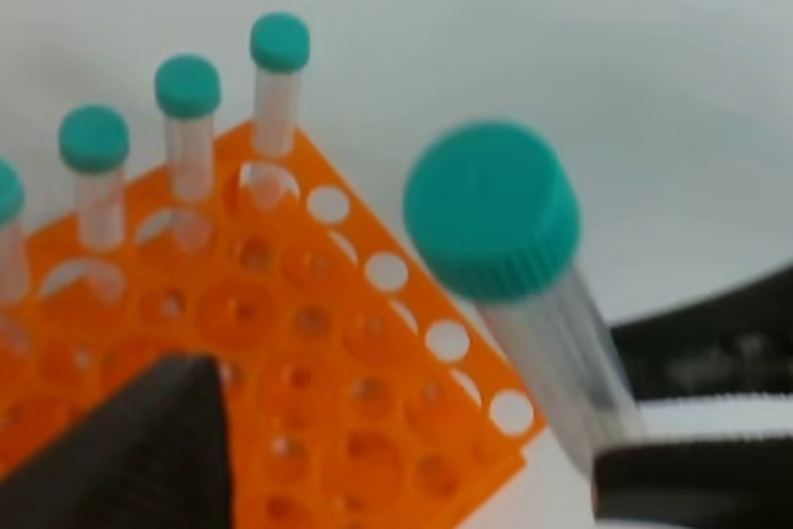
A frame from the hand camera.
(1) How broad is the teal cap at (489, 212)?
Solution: Roughly 0.7 inches.
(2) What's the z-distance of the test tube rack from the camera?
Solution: Roughly 16.3 inches.
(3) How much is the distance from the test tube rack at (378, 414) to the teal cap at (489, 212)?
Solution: Roughly 12.0 inches.
